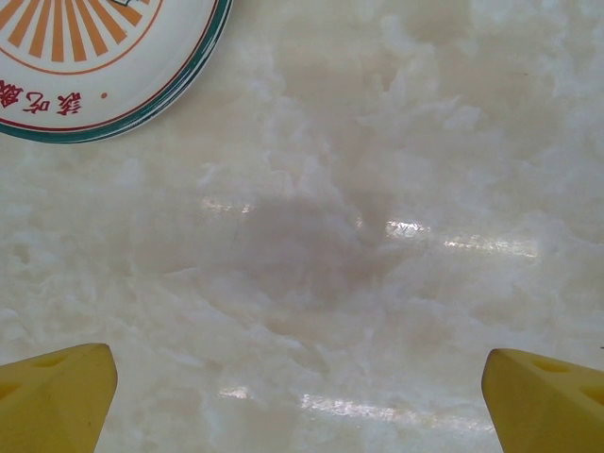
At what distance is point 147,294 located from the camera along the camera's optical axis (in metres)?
0.240

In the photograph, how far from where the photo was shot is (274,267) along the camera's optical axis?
23.2cm

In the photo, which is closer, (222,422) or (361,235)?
(361,235)

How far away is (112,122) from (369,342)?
198 millimetres

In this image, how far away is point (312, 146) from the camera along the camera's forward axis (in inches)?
8.65

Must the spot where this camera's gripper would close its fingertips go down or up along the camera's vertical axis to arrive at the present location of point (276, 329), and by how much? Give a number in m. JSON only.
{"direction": "down", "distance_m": 0.030}

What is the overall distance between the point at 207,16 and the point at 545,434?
21.6 cm

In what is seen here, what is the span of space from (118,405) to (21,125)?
18.8 centimetres

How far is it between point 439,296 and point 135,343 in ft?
0.653

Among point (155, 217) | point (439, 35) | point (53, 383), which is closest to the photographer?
point (53, 383)

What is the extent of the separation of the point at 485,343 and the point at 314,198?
0.459ft

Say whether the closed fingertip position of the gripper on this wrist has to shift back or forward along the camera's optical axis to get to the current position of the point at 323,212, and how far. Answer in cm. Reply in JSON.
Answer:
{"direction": "forward", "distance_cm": 13.1}

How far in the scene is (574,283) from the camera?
221 millimetres

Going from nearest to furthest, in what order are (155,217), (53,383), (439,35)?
(53,383) < (439,35) < (155,217)

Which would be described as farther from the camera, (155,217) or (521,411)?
(155,217)

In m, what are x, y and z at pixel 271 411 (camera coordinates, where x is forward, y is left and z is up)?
(0.246, 0.016, -0.121)

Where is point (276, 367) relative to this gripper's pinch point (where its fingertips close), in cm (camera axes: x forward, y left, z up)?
(14.8, 1.3, -5.5)

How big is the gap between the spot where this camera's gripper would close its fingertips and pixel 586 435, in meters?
0.058

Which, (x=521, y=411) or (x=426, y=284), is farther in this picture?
(x=426, y=284)

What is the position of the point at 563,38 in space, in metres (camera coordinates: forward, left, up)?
(0.202, -0.147, 0.105)

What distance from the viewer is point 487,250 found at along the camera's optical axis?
221 millimetres

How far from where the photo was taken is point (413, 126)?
21.4cm

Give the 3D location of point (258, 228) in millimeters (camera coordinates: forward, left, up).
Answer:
(229, 23, 0)

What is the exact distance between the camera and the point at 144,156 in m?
0.227

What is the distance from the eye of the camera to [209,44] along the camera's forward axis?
0.190 meters

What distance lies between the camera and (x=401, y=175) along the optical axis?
0.717 ft

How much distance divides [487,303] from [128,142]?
241 mm
